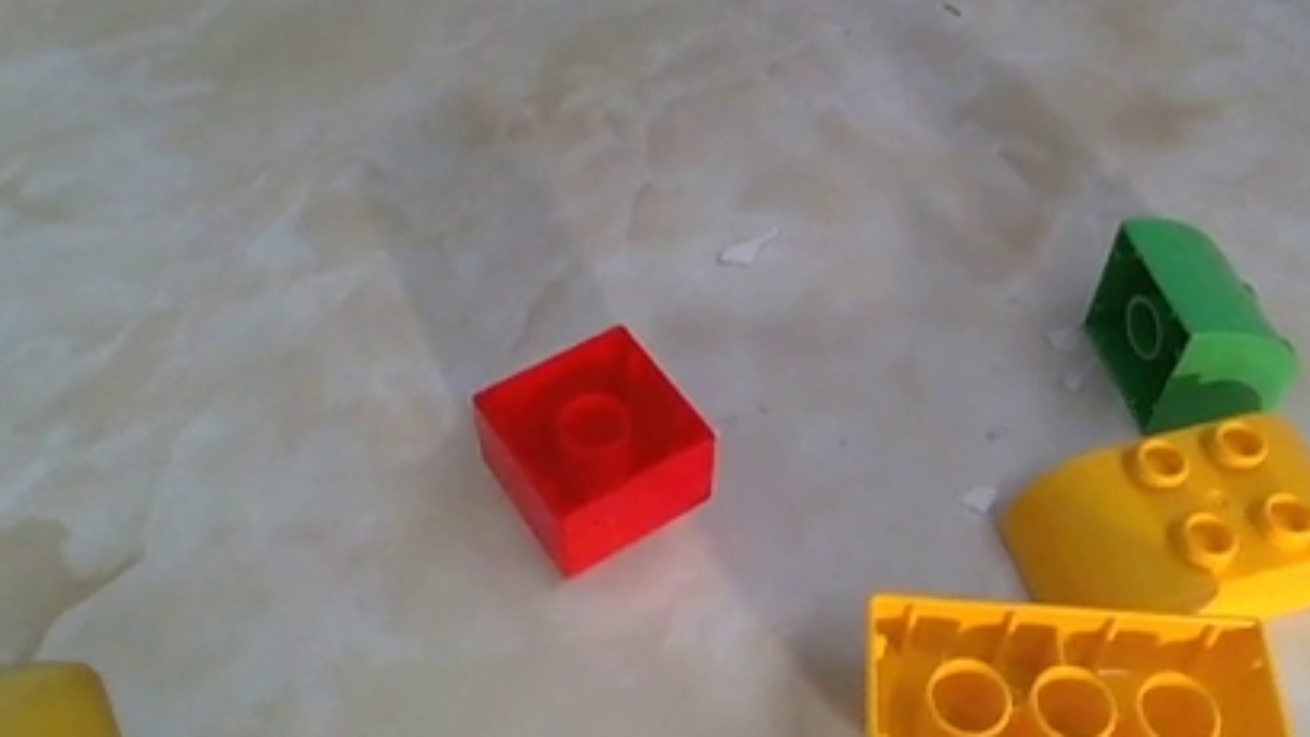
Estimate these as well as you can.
If a loop walks image rows from top to bottom, which of the red lego seen at (597, 447) or the yellow lego seen at (1029, 725) does it hit first? -> the red lego
Which side of the yellow lego seen at (1029, 725) would you tap to send it toward the middle of the picture, right or left? -> right
If a vertical line swept across the image from right to left, which would it hit last: the red lego seen at (597, 447) or the yellow lego seen at (1029, 725)? -> the red lego
